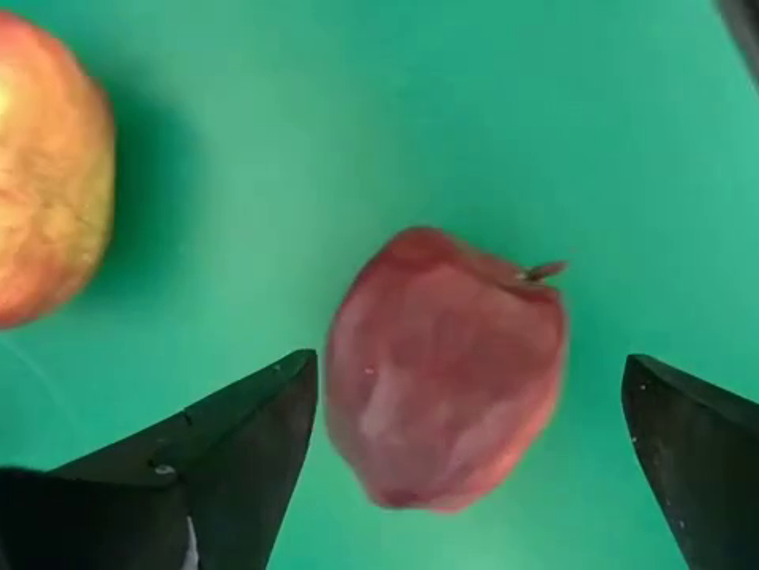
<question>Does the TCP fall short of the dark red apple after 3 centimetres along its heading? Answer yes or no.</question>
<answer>No.</answer>
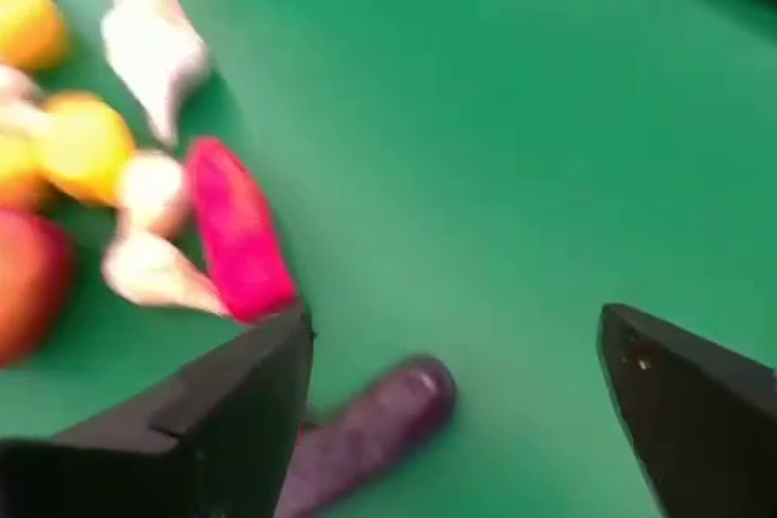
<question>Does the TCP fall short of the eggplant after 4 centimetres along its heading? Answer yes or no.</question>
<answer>Yes.</answer>
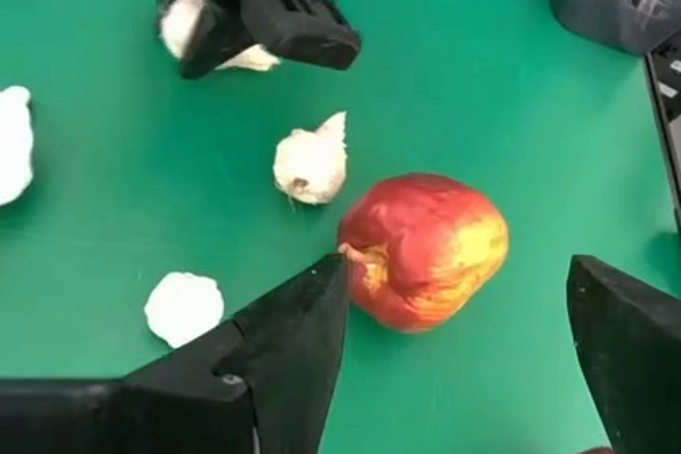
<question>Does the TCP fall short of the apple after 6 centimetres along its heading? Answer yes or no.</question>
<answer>Yes.</answer>
